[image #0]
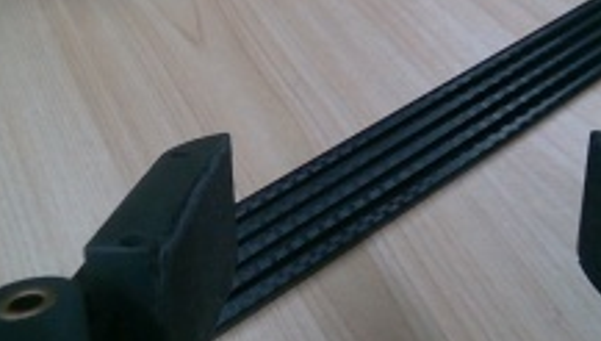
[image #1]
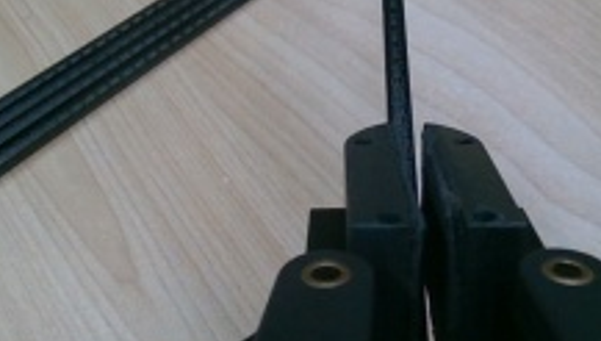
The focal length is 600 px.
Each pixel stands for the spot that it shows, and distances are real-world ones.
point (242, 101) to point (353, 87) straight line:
36mm
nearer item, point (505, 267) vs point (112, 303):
point (505, 267)
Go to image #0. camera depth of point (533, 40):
176mm
